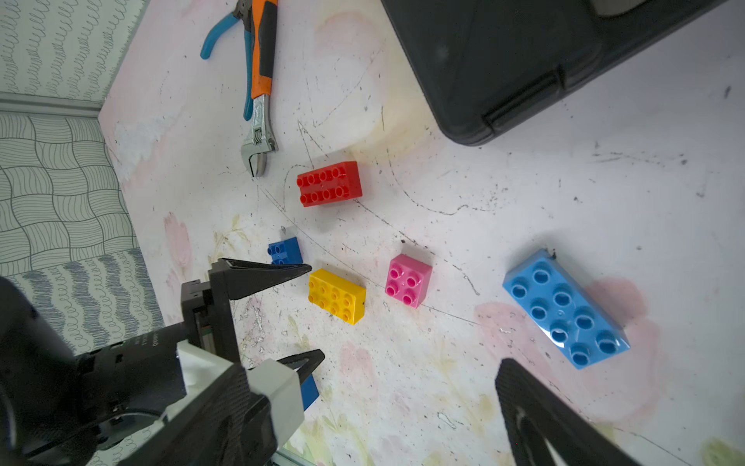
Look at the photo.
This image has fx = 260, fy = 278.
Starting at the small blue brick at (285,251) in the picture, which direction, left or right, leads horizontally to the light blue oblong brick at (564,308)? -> right
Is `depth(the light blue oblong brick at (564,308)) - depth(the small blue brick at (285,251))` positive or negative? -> negative
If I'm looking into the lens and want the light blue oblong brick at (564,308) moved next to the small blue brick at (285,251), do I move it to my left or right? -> right
